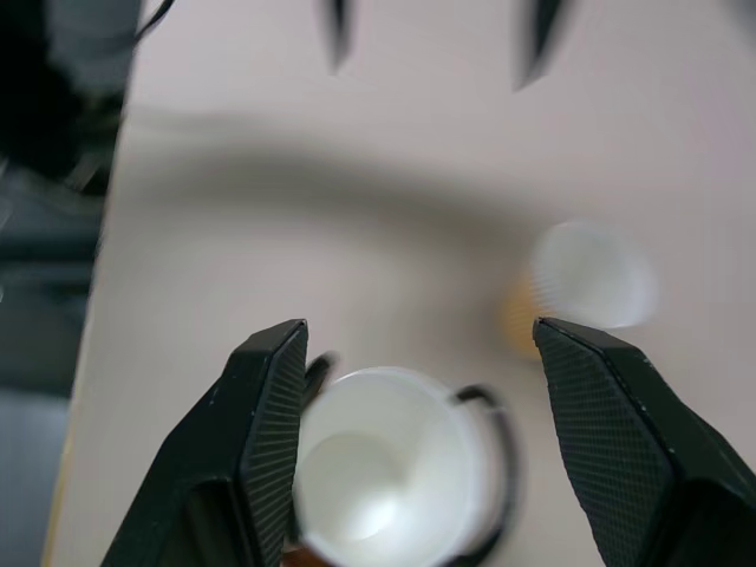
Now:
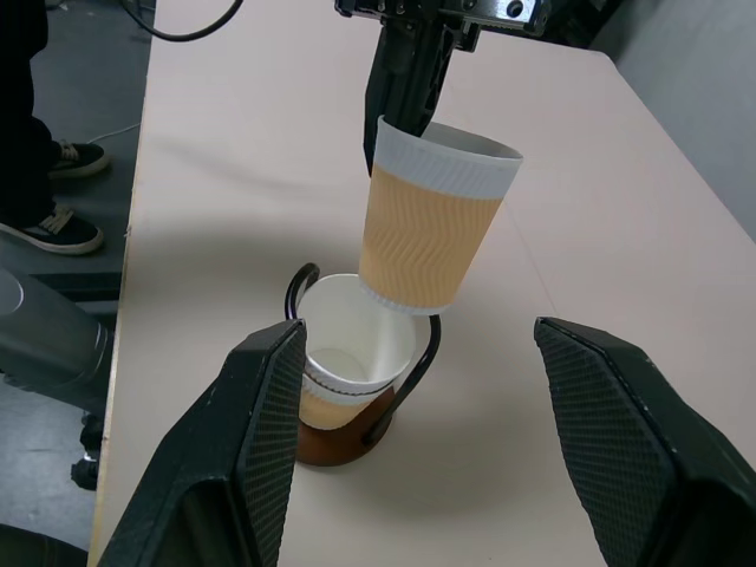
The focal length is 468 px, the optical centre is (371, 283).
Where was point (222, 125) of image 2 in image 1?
[232, 97]
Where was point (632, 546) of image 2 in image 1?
on the gripper
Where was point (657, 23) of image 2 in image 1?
out of view
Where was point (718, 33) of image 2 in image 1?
out of view
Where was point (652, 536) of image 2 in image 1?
on the gripper
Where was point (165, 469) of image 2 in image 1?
on the gripper
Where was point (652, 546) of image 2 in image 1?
on the gripper
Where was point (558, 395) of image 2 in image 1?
on the gripper
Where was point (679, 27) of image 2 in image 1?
out of view
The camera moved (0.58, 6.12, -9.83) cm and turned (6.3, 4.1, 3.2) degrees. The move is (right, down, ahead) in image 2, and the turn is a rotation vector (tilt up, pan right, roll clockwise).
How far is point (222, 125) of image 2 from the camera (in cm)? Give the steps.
Match in image 1: (232, 97)
Lens distortion: small
With the camera's turn undone = (232, 97) rotated by (-6.3, -4.1, -3.2) degrees = (192, 159)
Disparity in y = 159 - 125 = 34 px
Pixels from centre = 159 - 283 = -124 px
Depth = (focal length * move down - pixels from centre * move ahead) / disparity = (468 * 6.12 - (-124) * (-9.83)) / 34 = (2864.16 - 1218.92) / 34 = 1645.24 / 34 = 48.4 cm
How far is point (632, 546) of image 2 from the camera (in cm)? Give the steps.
Match in image 1: it moves with the camera, so can't triangulate
Depth ~ 6.7 cm
